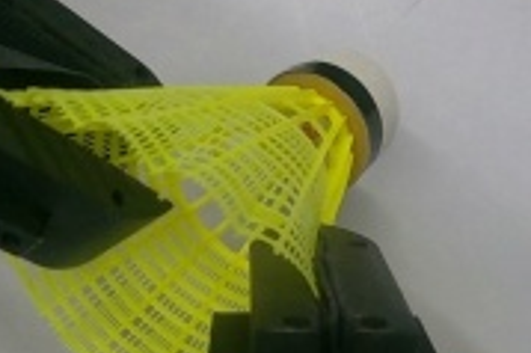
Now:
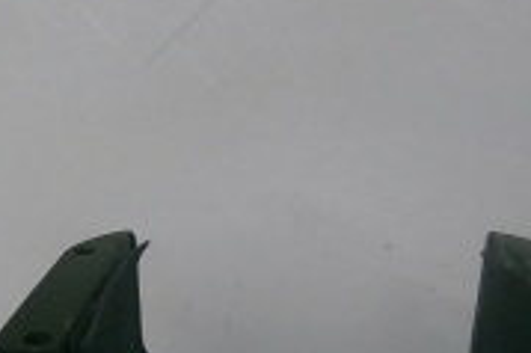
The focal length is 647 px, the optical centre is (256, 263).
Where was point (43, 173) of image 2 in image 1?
out of view
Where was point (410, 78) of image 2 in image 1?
out of view
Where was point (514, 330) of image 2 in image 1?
on the gripper
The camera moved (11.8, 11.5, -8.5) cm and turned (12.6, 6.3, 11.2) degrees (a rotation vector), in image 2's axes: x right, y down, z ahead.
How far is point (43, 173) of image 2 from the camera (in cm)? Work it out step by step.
Same point in image 1: out of view, so can't triangulate
Estimated depth ≈ 18.1 cm
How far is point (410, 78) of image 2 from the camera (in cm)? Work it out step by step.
Same point in image 1: out of view, so can't triangulate
Estimated depth ≈ 18.8 cm
